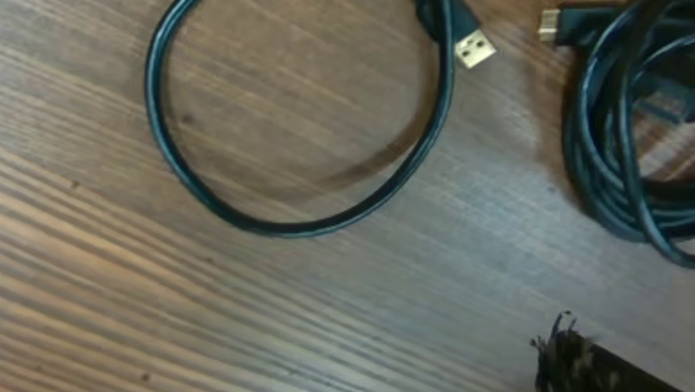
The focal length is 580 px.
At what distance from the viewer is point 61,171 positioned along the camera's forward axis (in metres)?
0.196

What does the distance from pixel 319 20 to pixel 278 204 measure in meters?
0.071

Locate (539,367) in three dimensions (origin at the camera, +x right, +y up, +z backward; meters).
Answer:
(0.089, -0.081, -0.293)

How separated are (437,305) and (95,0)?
0.609 ft

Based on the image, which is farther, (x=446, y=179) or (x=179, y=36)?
(x=446, y=179)

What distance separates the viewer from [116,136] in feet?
0.646

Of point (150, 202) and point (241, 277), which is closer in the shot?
point (150, 202)

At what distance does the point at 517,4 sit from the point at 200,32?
11.8cm

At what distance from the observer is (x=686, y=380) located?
1.063 ft

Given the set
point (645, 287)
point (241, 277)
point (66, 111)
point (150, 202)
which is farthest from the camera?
point (645, 287)

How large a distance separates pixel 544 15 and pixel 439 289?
0.120m

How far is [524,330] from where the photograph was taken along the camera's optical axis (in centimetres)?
28.3

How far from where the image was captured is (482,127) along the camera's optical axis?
0.774 ft

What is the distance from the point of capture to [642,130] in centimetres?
25.8

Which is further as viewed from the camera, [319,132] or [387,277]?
[387,277]

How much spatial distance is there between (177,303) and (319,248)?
6.1 centimetres

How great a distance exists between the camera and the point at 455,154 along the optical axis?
237 mm

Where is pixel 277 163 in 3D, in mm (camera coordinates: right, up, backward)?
(-27, 13, -218)

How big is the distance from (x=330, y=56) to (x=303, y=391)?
0.148 m

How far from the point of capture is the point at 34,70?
0.592 ft

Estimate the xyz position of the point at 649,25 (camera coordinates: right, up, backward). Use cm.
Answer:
(9.9, 5.7, -20.0)

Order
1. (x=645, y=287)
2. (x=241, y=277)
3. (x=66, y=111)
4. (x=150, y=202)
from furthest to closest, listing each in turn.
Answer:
1. (x=645, y=287)
2. (x=241, y=277)
3. (x=150, y=202)
4. (x=66, y=111)

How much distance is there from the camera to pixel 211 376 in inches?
9.72
